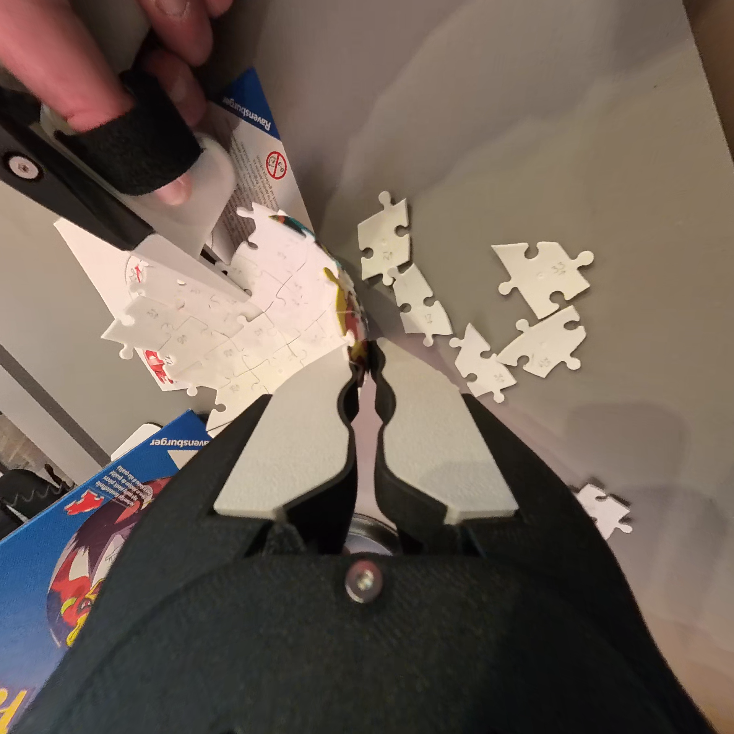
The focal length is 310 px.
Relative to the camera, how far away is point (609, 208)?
0.388ft

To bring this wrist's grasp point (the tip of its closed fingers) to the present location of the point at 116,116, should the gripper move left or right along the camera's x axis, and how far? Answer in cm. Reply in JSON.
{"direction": "left", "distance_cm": 8.1}

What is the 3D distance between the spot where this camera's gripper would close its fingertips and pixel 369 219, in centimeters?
6.2

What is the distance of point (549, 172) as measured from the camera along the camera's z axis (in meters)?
0.120

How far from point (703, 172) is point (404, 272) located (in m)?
0.111

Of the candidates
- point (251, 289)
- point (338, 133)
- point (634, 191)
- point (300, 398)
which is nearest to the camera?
point (300, 398)

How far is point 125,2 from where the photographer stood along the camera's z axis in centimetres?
9.9

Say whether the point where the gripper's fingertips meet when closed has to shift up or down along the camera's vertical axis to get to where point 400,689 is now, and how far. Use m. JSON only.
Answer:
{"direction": "down", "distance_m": 0.051}

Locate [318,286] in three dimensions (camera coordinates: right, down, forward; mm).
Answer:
(-24, -40, 152)

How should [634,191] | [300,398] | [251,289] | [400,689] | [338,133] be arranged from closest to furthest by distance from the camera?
[400,689] < [300,398] < [634,191] < [338,133] < [251,289]

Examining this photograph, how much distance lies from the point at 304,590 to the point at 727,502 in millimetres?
218

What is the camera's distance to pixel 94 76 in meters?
0.093

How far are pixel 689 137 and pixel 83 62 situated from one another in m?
0.192

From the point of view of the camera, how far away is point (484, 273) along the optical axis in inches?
5.68

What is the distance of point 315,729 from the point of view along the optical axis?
0.036 m

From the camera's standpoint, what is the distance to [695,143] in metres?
0.103

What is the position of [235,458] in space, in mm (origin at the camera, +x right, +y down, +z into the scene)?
(-31, 22, 73)

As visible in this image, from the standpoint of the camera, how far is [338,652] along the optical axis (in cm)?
4.2

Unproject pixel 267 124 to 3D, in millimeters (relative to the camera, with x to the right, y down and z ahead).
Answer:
(-48, -116, 148)

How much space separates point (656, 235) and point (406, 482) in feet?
0.446

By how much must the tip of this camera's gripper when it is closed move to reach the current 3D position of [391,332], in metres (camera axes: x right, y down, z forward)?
(0.014, -0.009, 0.032)

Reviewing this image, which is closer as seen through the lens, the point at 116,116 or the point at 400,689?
the point at 400,689

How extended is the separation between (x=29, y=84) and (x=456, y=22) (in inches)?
5.44

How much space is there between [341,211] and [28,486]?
177.7cm

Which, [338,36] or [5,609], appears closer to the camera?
[338,36]

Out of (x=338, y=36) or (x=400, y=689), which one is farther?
(x=338, y=36)

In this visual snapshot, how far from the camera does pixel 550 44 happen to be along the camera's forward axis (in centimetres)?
10.5
